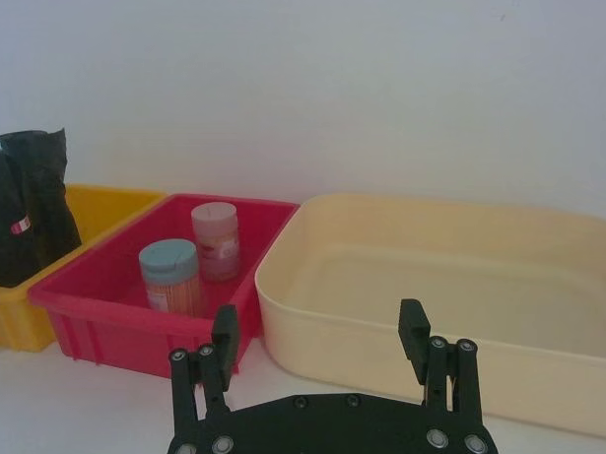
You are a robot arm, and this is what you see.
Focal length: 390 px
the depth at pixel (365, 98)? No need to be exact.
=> Approximately 47 centimeters.
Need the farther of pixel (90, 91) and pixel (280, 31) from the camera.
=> Pixel (90, 91).
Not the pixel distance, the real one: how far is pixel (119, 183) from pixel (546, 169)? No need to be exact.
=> Approximately 61 centimeters.
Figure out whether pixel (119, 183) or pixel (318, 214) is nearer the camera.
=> Pixel (318, 214).
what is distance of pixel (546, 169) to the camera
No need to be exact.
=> Approximately 45 centimeters.
